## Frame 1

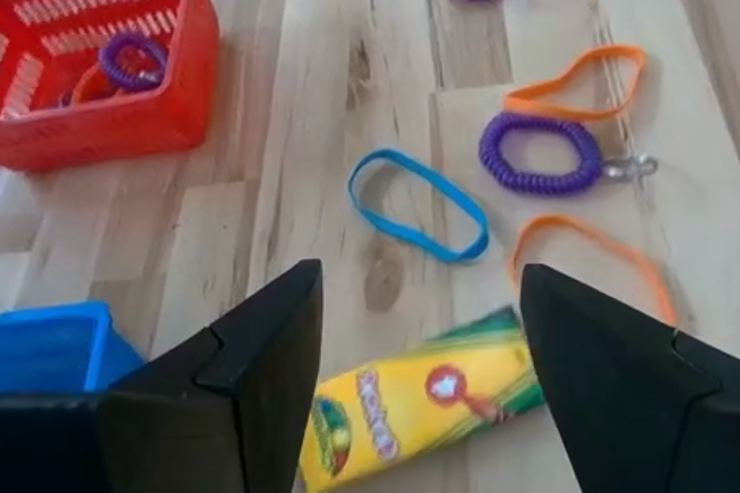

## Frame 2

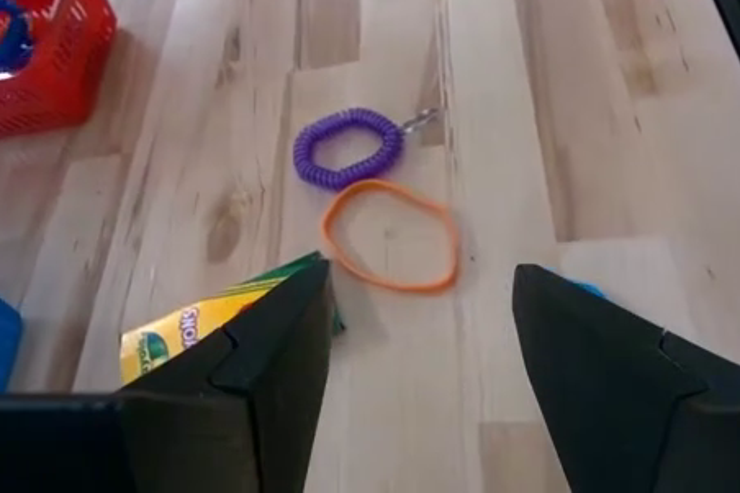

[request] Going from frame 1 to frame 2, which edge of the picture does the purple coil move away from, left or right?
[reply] right
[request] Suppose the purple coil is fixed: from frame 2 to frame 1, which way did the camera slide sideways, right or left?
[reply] left
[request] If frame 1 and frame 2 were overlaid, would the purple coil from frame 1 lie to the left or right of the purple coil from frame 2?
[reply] right
